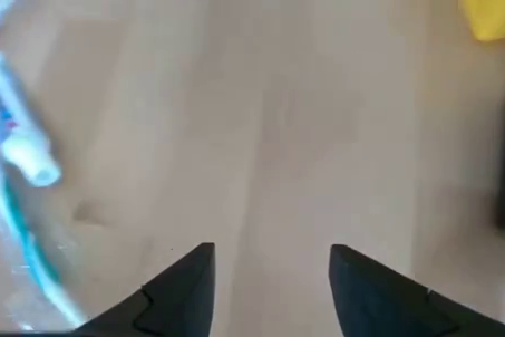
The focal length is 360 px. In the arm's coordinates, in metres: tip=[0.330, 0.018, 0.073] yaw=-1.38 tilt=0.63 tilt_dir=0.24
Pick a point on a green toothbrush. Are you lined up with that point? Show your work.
Green toothbrush: at (15, 233)
Where the gripper would land, going straight down: (268, 278)
Offset right in the picture ≈ -0.141 m
Offset up in the picture ≈ 0.023 m
Picture right, in the arm's axes = (cos(yaw), sin(yaw)) = (cos(-1.38), sin(-1.38)) = (0.190, -0.982)
Picture up, in the arm's axes = (-sin(yaw), cos(yaw)) = (0.982, 0.190)
Move = offset right * picture right + offset up * picture up = -0.141 * (0.190, -0.982) + 0.023 * (0.982, 0.190) = (-0.004, 0.143) m
Target = tip + move = (0.330, 0.018) + (-0.004, 0.143) = (0.326, 0.161) m
Distance to move = sqrt((-0.004)^2 + 0.143^2) = 0.143 m
Lined up (within 0.02 m)? 0.143 >= 0.02, so no
